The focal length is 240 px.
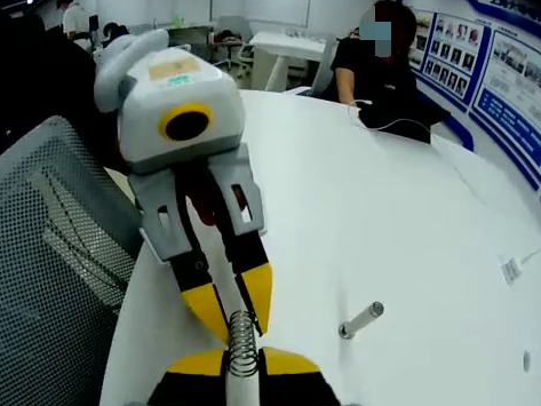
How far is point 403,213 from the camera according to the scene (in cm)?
32.2

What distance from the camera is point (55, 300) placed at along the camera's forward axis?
0.128 m

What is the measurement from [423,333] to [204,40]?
4.445 metres

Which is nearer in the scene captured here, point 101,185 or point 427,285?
point 101,185

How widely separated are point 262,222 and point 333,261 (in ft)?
0.415

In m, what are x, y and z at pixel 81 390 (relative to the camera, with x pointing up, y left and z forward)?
(-0.164, 0.168, 0.115)

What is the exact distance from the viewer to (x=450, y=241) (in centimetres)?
29.8

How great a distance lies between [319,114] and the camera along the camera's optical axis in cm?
52.5

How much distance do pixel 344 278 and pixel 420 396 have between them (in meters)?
0.155

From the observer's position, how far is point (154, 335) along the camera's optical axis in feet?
0.536

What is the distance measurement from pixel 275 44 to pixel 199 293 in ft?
6.472

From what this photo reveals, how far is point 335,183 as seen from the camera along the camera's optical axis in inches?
13.46

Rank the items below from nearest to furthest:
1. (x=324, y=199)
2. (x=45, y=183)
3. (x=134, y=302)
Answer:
1. (x=45, y=183)
2. (x=134, y=302)
3. (x=324, y=199)

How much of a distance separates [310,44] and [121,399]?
101.66 inches

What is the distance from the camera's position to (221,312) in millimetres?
133

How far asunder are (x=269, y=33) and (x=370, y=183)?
10.011ft

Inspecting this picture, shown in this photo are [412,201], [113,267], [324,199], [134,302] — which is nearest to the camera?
[134,302]

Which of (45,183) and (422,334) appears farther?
(422,334)

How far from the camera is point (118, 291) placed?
0.673 ft

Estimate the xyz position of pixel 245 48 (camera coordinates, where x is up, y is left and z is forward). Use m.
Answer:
(2.166, 0.279, 2.853)

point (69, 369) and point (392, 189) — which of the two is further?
point (392, 189)

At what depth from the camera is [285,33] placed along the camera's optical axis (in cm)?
280.0

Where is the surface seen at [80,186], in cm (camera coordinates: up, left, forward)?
(2.2, 17.6, 17.6)
